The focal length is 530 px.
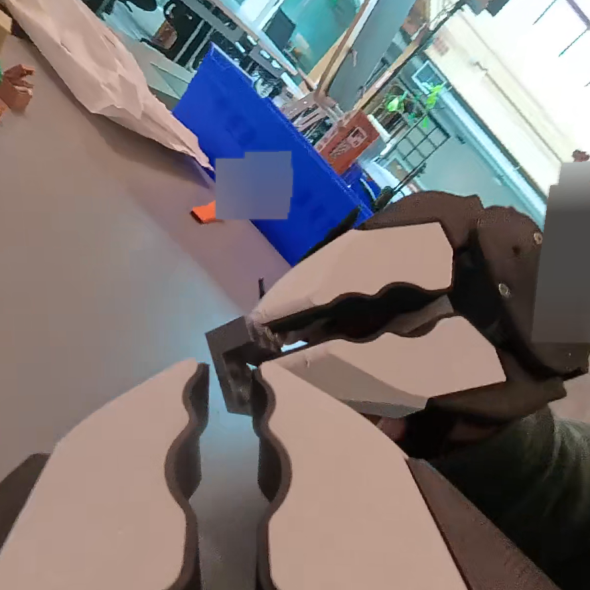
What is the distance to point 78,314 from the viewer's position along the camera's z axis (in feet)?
0.869

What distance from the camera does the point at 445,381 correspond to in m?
0.180

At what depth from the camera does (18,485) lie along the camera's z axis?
0.077 m

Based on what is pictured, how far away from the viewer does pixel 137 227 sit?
15.79 inches

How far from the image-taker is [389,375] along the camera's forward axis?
0.554 feet

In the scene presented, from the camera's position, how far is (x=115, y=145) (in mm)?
490

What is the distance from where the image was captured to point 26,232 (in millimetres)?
283

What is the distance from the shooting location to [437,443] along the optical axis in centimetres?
19.0
